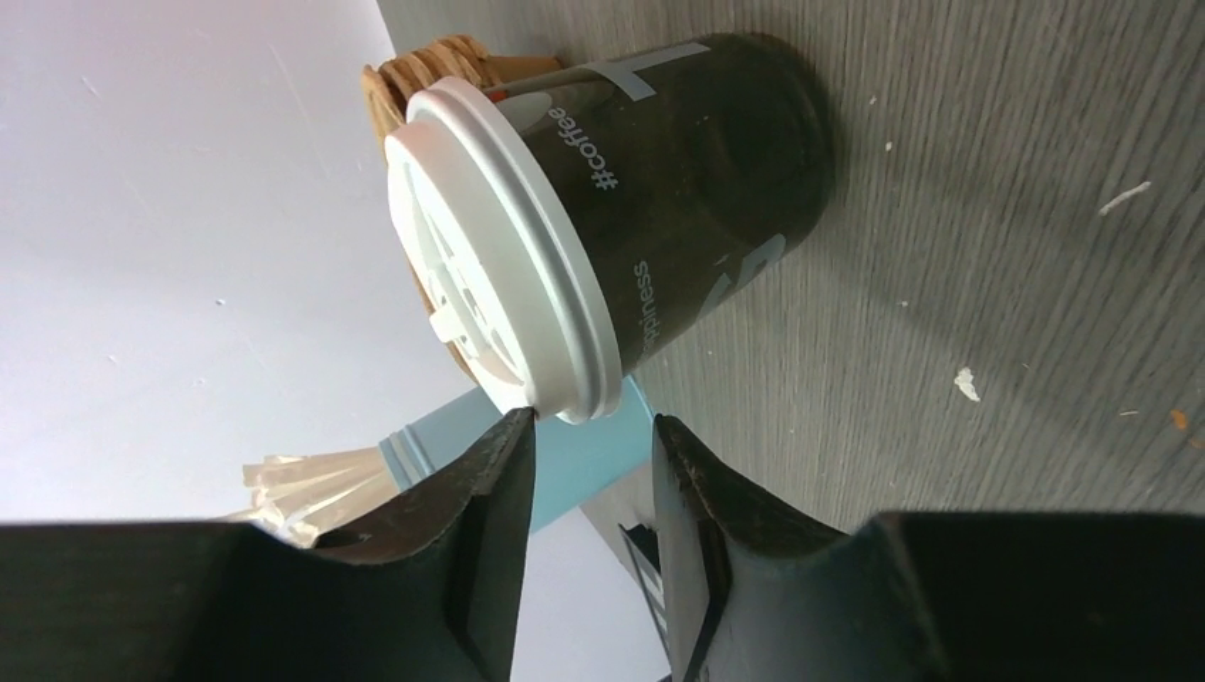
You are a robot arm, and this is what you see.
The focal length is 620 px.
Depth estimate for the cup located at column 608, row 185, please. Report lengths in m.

0.12 metres

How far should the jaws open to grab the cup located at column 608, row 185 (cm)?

7 centimetres

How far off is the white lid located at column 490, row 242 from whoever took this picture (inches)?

5 inches

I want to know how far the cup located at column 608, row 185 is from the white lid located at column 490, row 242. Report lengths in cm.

3 centimetres

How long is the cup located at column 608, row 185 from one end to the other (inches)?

5 inches

